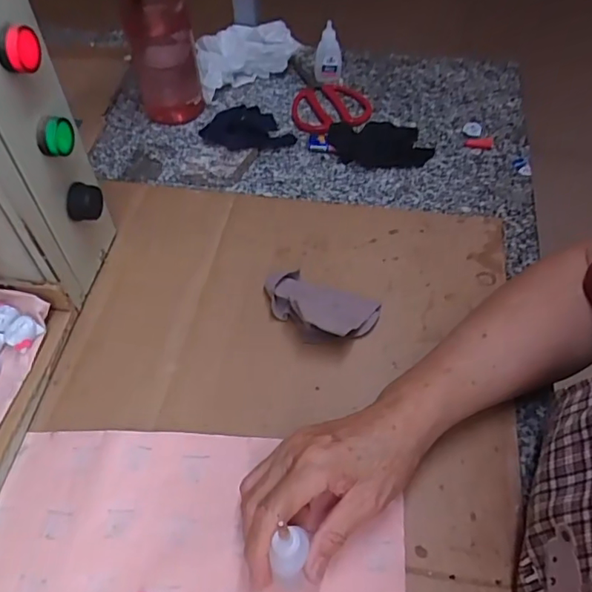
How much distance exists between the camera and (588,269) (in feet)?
1.355

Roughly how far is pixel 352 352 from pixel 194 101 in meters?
0.400

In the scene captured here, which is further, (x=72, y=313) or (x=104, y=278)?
(x=104, y=278)

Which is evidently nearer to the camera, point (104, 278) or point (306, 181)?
point (104, 278)

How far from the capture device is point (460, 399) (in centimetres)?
37.3

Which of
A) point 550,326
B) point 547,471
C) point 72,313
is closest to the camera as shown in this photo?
point 547,471

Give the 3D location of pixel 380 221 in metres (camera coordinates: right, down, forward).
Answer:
(0.086, -0.075, 0.547)

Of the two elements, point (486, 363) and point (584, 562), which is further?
point (486, 363)

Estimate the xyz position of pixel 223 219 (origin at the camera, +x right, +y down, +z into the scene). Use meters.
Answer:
(-0.075, -0.079, 0.560)

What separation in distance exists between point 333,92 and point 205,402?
445 mm

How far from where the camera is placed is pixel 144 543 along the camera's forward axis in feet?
1.189

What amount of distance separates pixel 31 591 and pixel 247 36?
636mm

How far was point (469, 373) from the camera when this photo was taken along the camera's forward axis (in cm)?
38.0

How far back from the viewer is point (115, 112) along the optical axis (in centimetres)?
69.1

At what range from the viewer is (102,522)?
0.373 metres

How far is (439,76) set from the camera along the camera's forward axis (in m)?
0.713

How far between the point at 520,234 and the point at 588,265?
0.120m

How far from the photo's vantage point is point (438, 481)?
0.386m

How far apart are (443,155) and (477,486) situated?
0.375 m

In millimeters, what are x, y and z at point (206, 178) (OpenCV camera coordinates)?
(-97, -128, 589)

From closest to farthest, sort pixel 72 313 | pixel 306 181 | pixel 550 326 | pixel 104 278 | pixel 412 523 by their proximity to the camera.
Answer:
1. pixel 412 523
2. pixel 550 326
3. pixel 72 313
4. pixel 104 278
5. pixel 306 181

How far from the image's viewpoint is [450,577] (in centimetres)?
35.0

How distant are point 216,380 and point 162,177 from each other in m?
0.278
